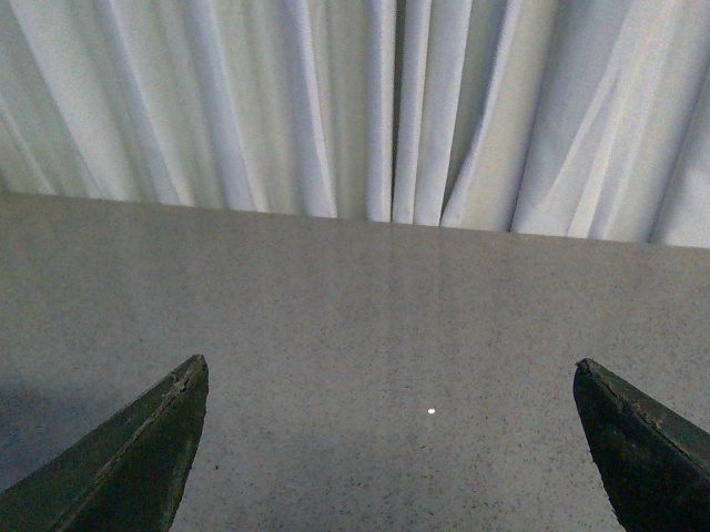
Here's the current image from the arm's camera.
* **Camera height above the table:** 12.3 inches
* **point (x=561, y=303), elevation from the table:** 0.0 inches
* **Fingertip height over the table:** 9.3 inches
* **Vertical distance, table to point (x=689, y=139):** 5.8 inches
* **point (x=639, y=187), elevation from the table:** 3.1 inches
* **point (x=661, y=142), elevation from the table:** 5.5 inches
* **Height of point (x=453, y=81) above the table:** 8.3 inches
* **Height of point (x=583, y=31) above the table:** 10.4 inches
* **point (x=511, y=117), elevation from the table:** 6.5 inches
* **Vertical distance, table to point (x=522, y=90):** 7.8 inches
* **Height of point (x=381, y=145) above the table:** 4.7 inches
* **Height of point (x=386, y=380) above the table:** 0.0 inches
